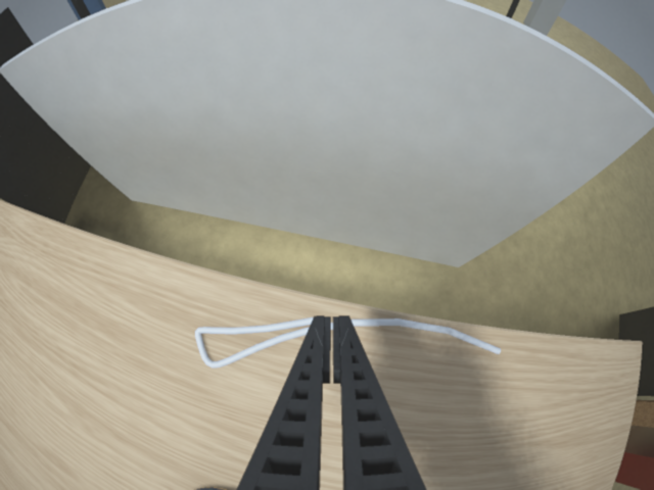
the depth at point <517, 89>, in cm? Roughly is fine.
about 27 centimetres
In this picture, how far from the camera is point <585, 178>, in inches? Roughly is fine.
about 14 inches
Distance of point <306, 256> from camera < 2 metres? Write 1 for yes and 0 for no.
1
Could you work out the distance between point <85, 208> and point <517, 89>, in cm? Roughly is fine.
about 162 centimetres
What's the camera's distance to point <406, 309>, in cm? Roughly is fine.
about 90 centimetres
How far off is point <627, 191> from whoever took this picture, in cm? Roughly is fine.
about 111 centimetres
